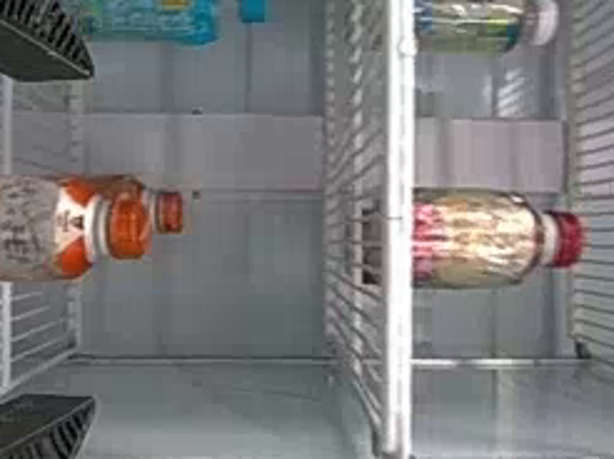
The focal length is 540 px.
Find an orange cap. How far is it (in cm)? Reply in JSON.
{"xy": [128, 215], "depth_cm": 33.8}
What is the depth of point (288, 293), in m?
0.628
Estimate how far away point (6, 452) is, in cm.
13.2
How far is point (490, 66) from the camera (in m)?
0.642
